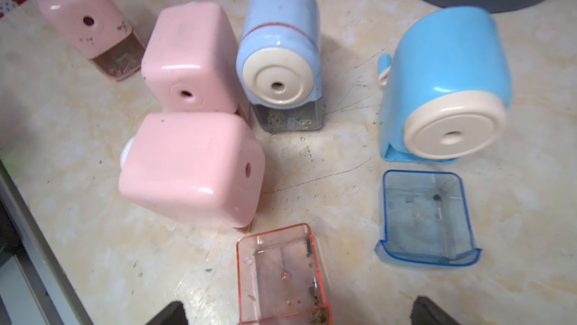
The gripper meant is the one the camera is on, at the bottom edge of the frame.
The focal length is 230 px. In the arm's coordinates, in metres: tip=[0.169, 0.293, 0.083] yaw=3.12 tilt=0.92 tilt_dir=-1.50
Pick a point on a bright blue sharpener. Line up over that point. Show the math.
Bright blue sharpener: pixel (444, 85)
Where the gripper would land: (311, 314)
Error right in the image ~ 0.079 m
Error up in the image ~ 0.102 m
Image right, in the arm's axes = (cos(yaw), sin(yaw)) = (cos(3.12), sin(3.12)) = (-1.000, 0.022)
Image up, in the arm's axes = (-sin(yaw), cos(yaw)) = (-0.022, -1.000)
Move = error right * image right + error up * image up = 0.079 * (-1.000, 0.022) + 0.102 * (-0.022, -1.000) = (-0.081, -0.100) m
New position = tip + move = (0.169, 0.293) + (-0.081, -0.100) = (0.088, 0.193) m
Distance to move = sqrt((-0.081)**2 + (-0.100)**2) = 0.129 m
Lined up before moving (within 0.02 m)? 0.129 >= 0.02, so no
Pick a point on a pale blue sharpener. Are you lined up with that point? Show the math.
Pale blue sharpener: pixel (278, 53)
Where the gripper would land: (311, 314)
Error right in the image ~ -0.010 m
Error up in the image ~ 0.131 m
Image right, in the arm's axes = (cos(yaw), sin(yaw)) = (cos(3.12), sin(3.12)) = (-1.000, 0.022)
Image up, in the arm's axes = (-sin(yaw), cos(yaw)) = (-0.022, -1.000)
Move = error right * image right + error up * image up = -0.010 * (-1.000, 0.022) + 0.131 * (-0.022, -1.000) = (0.007, -0.131) m
New position = tip + move = (0.169, 0.293) + (0.007, -0.131) = (0.176, 0.162) m
Distance to move = sqrt(0.007**2 + (-0.131)**2) = 0.131 m
Lined up (within 0.02 m)? 0.131 >= 0.02, so no
